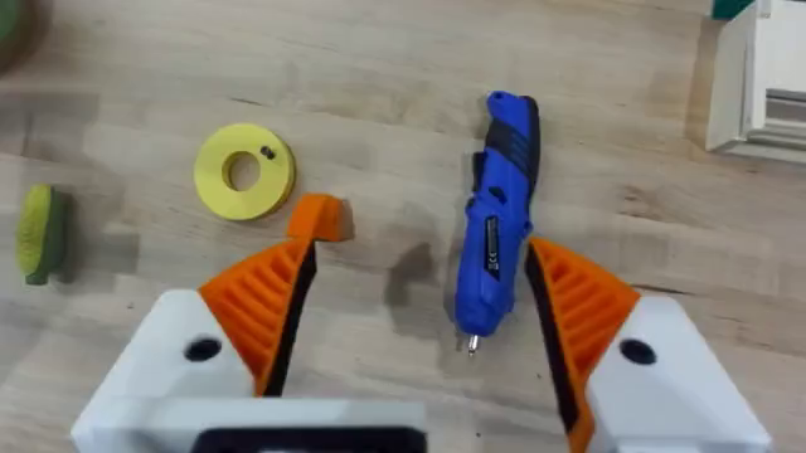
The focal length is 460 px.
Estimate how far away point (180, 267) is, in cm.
43.0
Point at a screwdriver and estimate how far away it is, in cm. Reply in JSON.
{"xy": [496, 215], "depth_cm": 36.9}
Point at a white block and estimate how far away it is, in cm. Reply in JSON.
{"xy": [756, 76], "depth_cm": 34.5}
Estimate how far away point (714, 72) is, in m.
0.40
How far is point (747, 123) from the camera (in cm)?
34.5
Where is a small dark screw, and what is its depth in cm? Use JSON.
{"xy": [268, 154], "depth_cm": 40.9}
